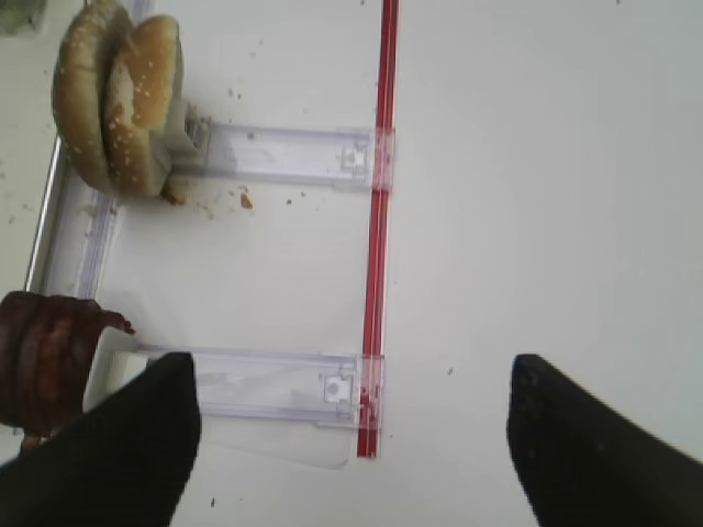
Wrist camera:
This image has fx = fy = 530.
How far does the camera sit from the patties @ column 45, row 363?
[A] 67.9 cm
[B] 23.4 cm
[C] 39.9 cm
B
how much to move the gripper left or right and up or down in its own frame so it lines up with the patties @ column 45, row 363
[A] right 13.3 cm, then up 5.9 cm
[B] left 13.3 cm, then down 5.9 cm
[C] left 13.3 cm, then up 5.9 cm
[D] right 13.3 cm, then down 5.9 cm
B
